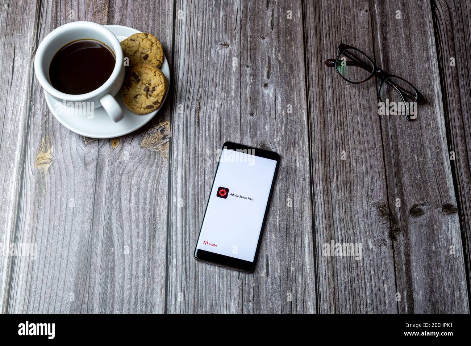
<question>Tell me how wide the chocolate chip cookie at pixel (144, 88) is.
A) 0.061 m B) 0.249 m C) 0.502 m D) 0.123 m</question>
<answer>A</answer>
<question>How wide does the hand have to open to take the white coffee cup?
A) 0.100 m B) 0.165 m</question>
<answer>A</answer>
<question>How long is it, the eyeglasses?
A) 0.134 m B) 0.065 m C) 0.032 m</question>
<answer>A</answer>
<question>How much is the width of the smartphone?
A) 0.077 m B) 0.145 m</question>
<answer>A</answer>
